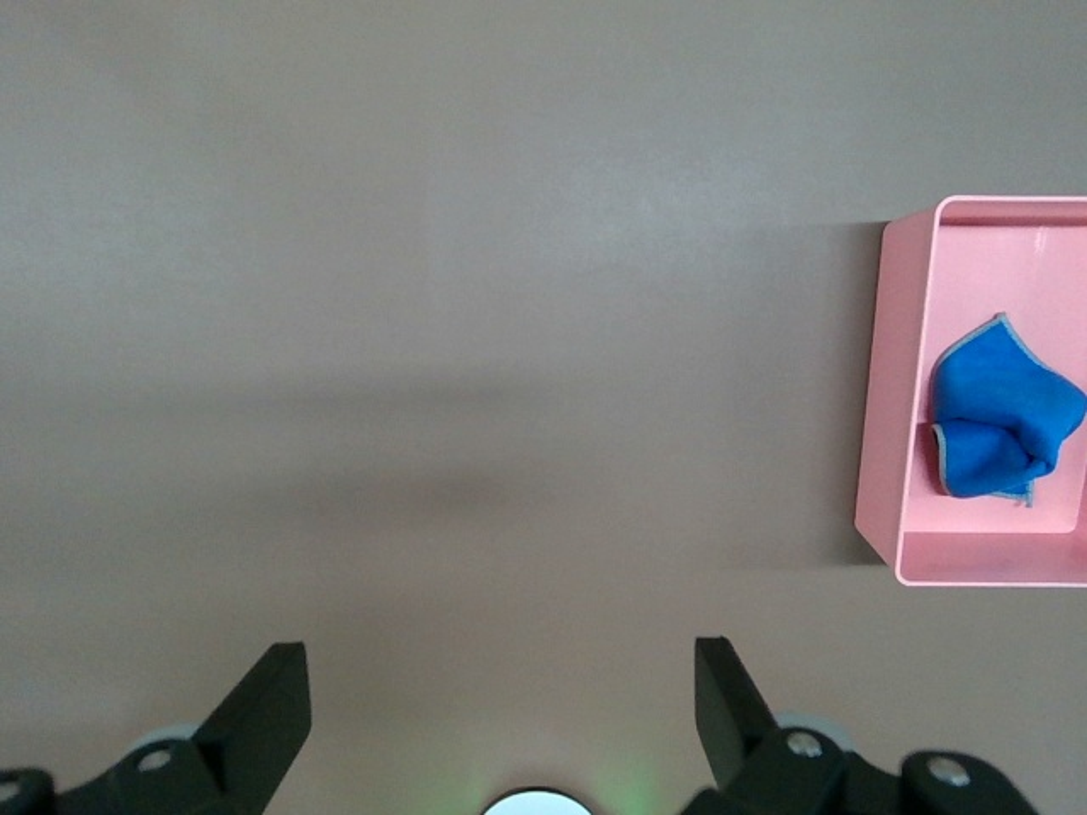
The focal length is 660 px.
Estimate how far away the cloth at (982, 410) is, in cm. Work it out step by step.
Physical size ≈ 12.9 cm
Edge pixels: (938, 366), (1047, 475)
Size in pixels = √((1047 - 938)² + (475 - 366)²) = 154 px
Distance = focal length × physical size / size in pixels = 660 × 12.9 / 154 = 55.3 cm
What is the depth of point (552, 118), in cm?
58.6
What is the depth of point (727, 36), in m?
0.571
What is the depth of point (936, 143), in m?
0.586
